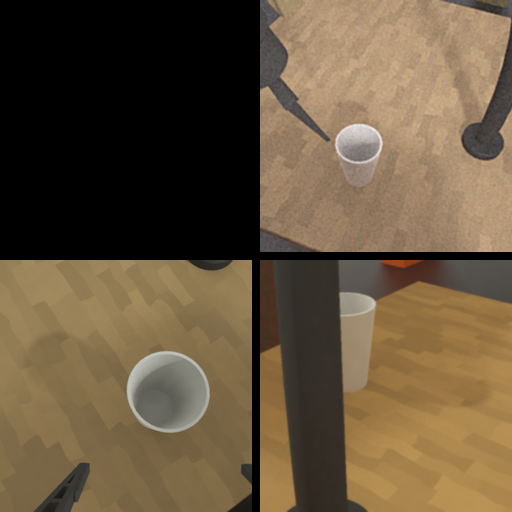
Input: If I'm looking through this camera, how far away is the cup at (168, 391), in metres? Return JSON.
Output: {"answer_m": 0.355}
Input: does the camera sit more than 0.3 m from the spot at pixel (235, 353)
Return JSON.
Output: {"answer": true}
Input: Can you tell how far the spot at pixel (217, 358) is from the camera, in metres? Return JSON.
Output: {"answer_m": 0.384}
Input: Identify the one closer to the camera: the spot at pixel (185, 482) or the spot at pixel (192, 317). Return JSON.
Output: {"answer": "spot at pixel (185, 482)"}
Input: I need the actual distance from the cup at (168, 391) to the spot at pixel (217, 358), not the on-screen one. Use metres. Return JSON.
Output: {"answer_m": 0.094}
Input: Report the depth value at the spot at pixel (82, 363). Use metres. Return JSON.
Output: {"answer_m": 0.379}
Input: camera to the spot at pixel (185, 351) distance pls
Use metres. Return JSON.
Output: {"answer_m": 0.386}
